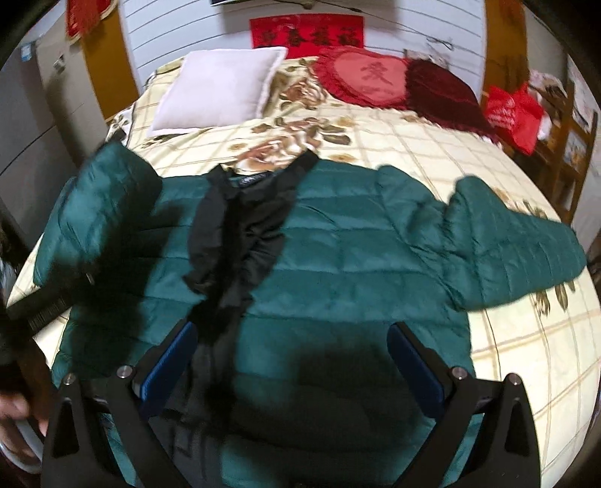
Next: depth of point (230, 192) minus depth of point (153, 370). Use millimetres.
about 215 mm
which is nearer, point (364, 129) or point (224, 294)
point (224, 294)
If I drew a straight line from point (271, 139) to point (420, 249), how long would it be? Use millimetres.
about 393 mm
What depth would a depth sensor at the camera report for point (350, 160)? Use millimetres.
about 370 mm
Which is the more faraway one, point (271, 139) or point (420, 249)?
point (271, 139)
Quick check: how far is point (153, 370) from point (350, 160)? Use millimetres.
about 402 mm
